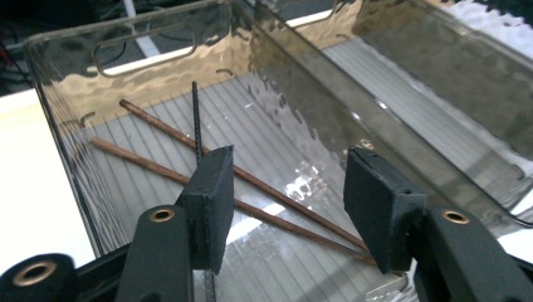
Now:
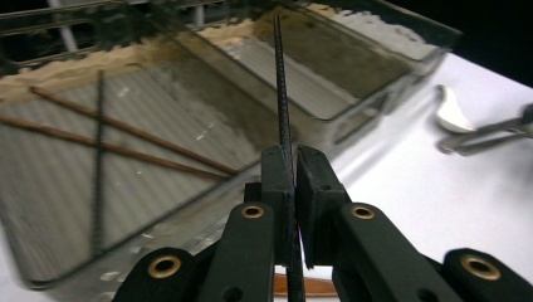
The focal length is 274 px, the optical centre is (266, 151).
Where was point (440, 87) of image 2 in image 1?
out of view
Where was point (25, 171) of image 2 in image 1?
[125, 219]
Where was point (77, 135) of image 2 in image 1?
[174, 171]
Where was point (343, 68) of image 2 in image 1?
[484, 98]
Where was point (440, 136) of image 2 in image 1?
out of view
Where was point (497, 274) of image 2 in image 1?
on the gripper
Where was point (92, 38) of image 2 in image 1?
[188, 43]
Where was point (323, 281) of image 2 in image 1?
out of view
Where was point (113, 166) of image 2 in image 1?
hidden
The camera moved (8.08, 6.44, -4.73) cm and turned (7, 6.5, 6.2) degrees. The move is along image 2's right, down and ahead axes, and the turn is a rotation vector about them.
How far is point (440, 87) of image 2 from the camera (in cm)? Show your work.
Same point in image 1: out of view, so can't triangulate
Depth by eye ≈ 40.2 cm
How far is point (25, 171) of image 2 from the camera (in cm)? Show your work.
Same point in image 1: (125, 219)
Lens distortion: small
Without the rotation = (125, 219) rotated by (-7, -6.5, -6.2) degrees = (87, 281)
Shift in y = 281 − 171 = 110 px
Pixels from centre = 281 − 151 = 130 px
Depth = (focal length × move down − pixels from centre × move ahead) / shift = (274 × 6.44 − 130 × (-4.73)) / 110 = (1764.56 − (-614.9)) / 110 = 2379.46 / 110 = 21.6 cm
